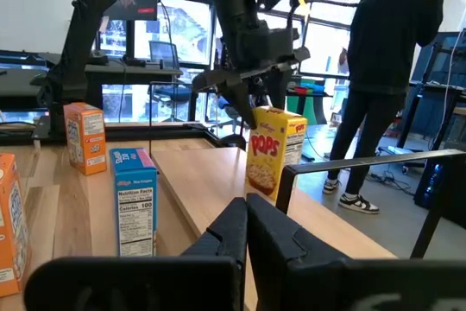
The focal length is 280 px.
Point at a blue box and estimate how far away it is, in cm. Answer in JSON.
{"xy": [132, 165], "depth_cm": 29.5}
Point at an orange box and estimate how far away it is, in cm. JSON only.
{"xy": [84, 120], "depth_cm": 49.3}
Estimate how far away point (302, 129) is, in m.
0.392
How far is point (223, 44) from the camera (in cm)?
40.5
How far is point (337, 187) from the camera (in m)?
2.466
